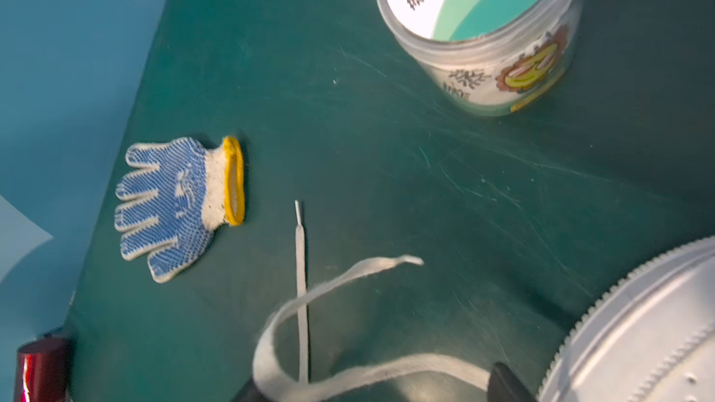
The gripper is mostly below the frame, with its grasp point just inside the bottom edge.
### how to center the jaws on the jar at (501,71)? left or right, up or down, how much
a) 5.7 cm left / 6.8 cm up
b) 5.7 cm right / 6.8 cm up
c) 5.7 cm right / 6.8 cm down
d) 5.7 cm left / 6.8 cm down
b)

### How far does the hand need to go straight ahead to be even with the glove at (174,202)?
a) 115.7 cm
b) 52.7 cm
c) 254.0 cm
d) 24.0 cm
d)

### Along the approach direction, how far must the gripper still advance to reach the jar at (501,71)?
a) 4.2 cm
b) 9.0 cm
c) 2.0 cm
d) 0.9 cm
b)

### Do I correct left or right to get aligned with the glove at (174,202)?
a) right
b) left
b)

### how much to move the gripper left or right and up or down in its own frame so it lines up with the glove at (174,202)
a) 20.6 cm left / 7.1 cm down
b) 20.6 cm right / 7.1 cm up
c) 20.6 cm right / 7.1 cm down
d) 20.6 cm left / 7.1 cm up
a)

